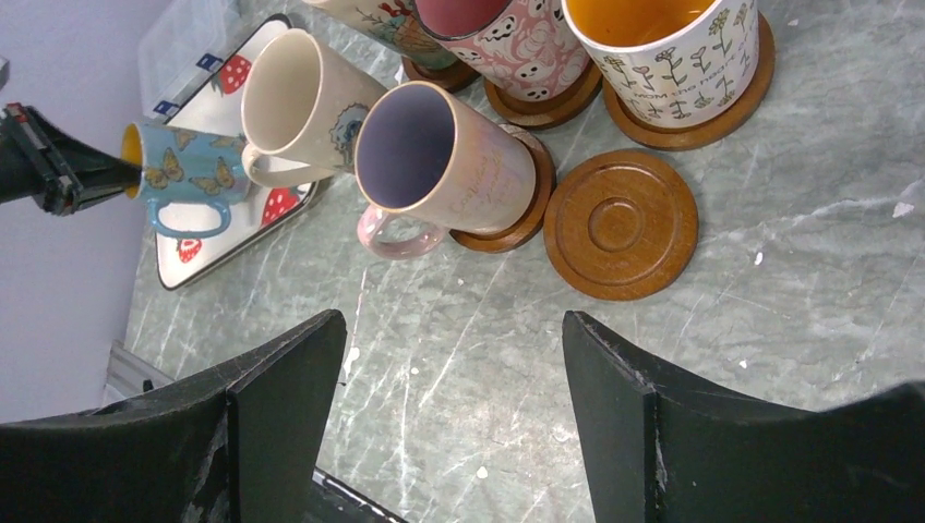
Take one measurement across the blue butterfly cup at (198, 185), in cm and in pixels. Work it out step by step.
Physical span ≈ 11.1 cm
Endpoints: (141, 177), (245, 193)
Span in pixels = sqrt((245 - 141)^2 + (193 - 177)^2) = 105 px
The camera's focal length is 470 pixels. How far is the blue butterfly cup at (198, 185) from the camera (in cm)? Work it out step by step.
Depth = focal length * physical span / span in pixels = 470 * 11.1 / 105 = 49.7 cm
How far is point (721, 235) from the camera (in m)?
0.312
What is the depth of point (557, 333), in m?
0.367
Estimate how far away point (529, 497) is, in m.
0.367
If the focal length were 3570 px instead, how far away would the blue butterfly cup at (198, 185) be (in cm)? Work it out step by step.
Depth = focal length * physical span / span in pixels = 3570 * 11.1 / 105 = 377.4 cm
